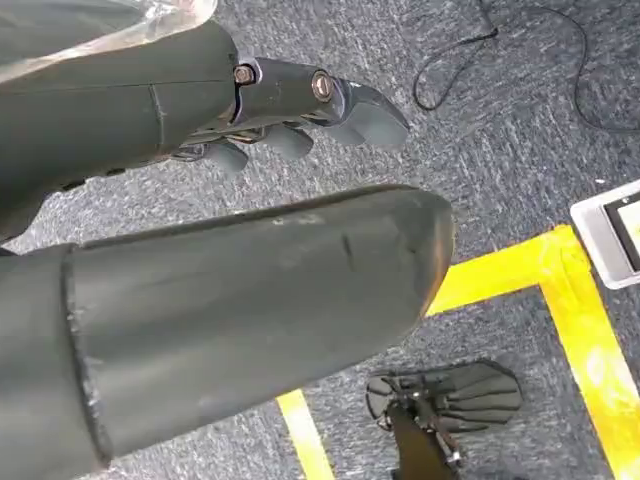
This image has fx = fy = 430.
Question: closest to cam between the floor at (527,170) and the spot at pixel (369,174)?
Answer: The floor at (527,170)

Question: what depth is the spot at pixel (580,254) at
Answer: 56.6 centimeters

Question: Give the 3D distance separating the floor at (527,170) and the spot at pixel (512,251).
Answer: 11.0 centimeters

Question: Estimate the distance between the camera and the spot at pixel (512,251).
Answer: 59.9 centimeters

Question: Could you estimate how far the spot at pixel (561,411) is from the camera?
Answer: 59.7 centimeters

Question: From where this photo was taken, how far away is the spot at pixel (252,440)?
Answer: 84.9 centimeters

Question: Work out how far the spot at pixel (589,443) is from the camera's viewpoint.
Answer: 58.9 centimeters

